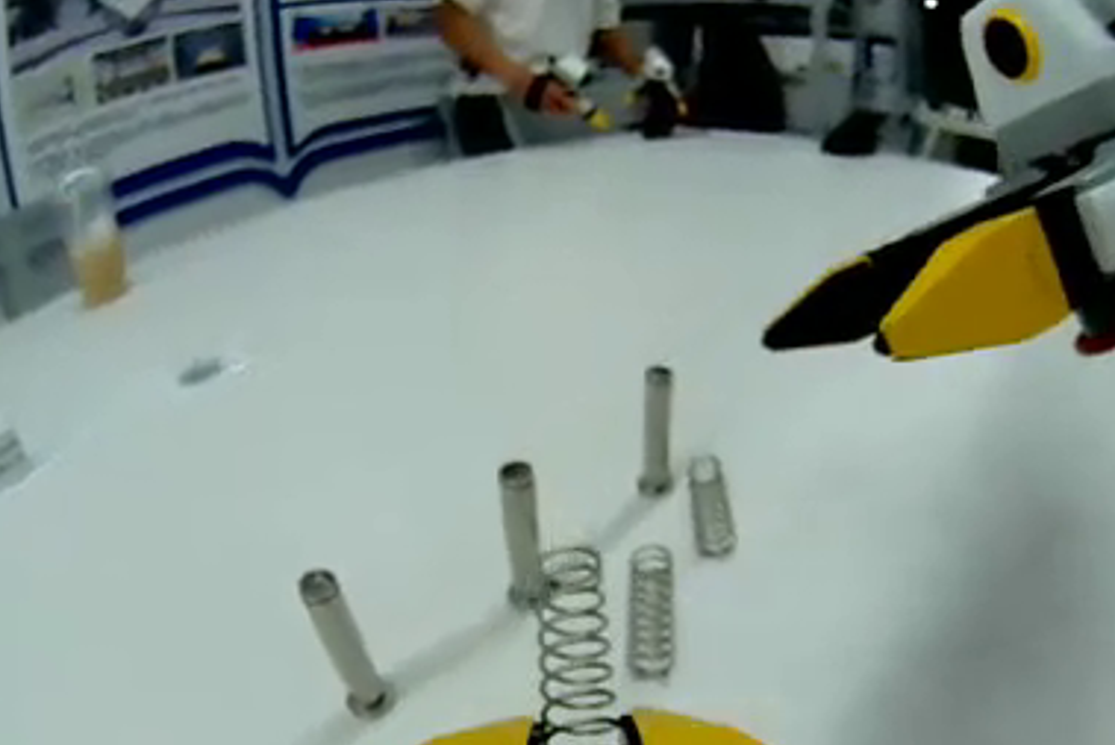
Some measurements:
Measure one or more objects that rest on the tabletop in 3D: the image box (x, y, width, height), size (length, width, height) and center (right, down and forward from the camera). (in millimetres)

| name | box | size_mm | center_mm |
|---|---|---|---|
| metal rod | [300, 568, 94, 150] | [15, 10, 57] | [-63, 84, 166] |
| metal rod | [500, 462, 44, 148] | [13, 13, 56] | [-12, 58, 210] |

